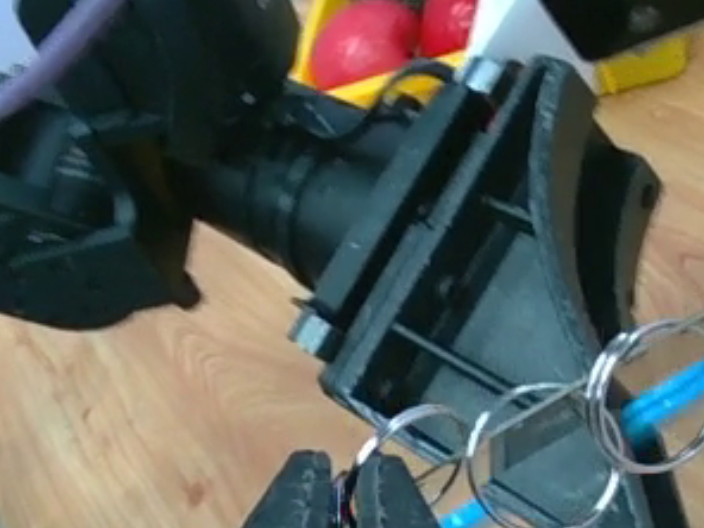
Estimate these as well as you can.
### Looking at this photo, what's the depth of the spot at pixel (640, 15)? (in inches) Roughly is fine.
I'd estimate 11 inches.

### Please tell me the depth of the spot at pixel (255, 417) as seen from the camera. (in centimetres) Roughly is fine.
58 centimetres.

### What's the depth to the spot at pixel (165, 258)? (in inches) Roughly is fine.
Approximately 13 inches.

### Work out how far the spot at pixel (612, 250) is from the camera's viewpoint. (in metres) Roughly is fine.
About 0.28 metres from the camera.

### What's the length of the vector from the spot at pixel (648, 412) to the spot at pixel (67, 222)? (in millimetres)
They're about 187 millimetres apart.

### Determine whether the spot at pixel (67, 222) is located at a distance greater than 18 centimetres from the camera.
yes

